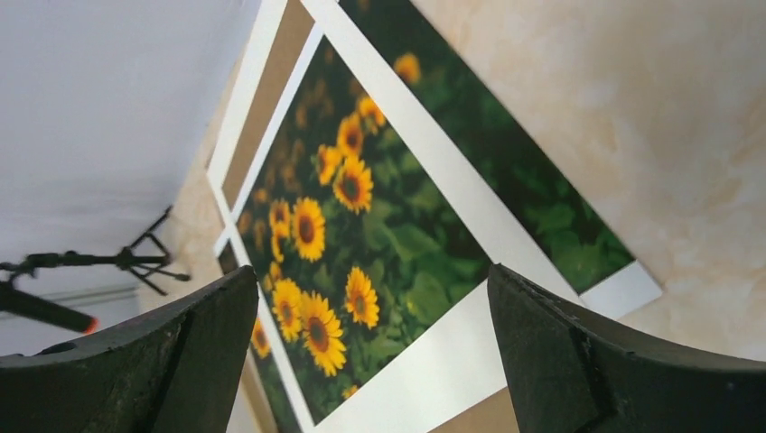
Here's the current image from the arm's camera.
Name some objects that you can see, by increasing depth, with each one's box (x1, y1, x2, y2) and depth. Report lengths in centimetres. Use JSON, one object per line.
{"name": "sunflower picture", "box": [339, 0, 634, 294], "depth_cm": 18.3}
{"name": "sunflower picture", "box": [237, 40, 490, 423], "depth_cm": 29.9}
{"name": "black metal stand", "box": [0, 207, 191, 333], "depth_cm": 58.1}

